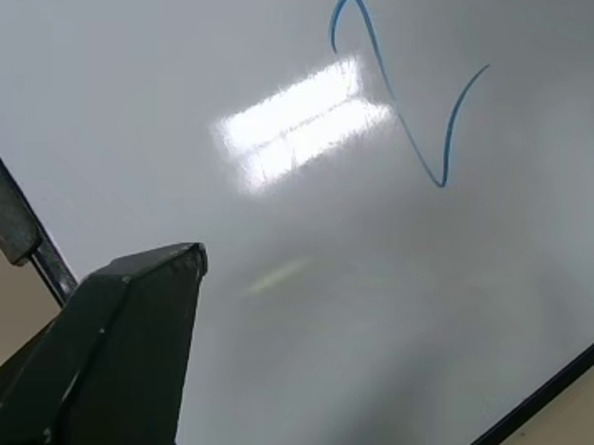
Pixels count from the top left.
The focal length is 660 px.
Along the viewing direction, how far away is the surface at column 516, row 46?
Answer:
18.1 cm
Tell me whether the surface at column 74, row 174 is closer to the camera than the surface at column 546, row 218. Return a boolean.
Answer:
true
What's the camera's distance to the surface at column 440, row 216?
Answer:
17.1 cm
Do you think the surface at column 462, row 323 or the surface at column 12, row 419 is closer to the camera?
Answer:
the surface at column 12, row 419
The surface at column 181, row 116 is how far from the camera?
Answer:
16.0 cm
